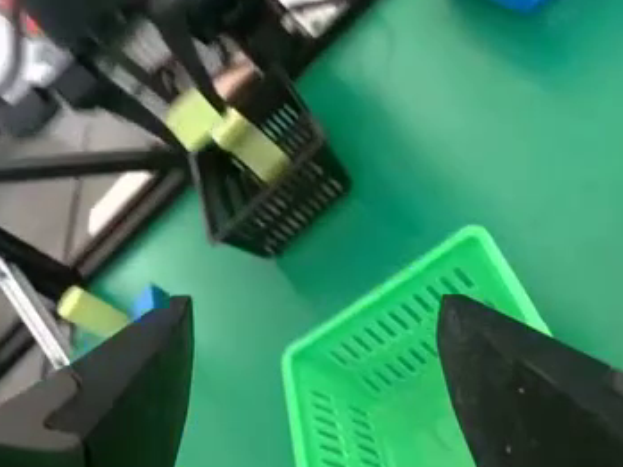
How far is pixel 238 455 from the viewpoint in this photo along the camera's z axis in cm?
34.7

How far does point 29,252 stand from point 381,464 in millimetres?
486

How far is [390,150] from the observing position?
0.401m

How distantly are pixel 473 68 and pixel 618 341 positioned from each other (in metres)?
0.211

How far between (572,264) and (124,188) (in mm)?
520

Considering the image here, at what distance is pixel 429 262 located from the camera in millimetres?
244

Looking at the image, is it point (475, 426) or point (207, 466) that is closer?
point (475, 426)

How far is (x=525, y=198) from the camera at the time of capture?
1.012ft

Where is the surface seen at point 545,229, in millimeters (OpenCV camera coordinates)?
(113, -2, 292)

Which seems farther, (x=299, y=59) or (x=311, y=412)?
(x=299, y=59)

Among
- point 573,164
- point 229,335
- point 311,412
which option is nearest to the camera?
point 311,412

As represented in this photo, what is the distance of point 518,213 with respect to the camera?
1.005 ft

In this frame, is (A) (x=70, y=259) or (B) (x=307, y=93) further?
(A) (x=70, y=259)

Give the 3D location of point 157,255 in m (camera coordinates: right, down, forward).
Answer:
(-0.152, 0.022, 0.558)

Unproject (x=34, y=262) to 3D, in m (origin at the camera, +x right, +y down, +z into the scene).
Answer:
(-0.301, 0.032, 0.601)

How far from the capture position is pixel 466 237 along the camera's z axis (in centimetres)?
24.1

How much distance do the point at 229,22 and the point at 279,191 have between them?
222 millimetres

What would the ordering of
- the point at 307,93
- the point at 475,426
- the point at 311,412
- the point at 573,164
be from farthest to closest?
the point at 307,93 → the point at 573,164 → the point at 311,412 → the point at 475,426

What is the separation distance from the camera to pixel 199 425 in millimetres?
384

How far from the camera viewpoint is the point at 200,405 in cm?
39.5

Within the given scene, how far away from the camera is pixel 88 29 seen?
1.021ft

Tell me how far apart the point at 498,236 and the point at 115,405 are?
10.66 inches

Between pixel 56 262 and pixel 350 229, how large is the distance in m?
0.395
